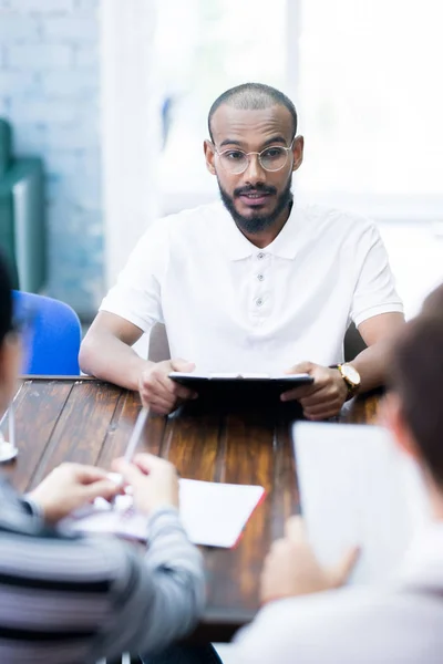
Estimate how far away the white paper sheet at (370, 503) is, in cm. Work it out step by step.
Endpoints: (358, 424), (358, 584)
Real size ≈ 19.8 cm
Size in the image = 584 - 424 = 160 px
Focal length ≈ 1540 px
Depth = focal length × real size / size in the image = 1540 × 19.8 / 160 = 190.6 cm
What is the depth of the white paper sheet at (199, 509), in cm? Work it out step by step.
Endpoints: (64, 520), (241, 534)
Real size ≈ 21.6 cm
Size in the image = √((241 - 64)² + (534 - 520)²) = 178 px
Depth = focal length × real size / size in the image = 1540 × 21.6 / 178 = 186.9 cm
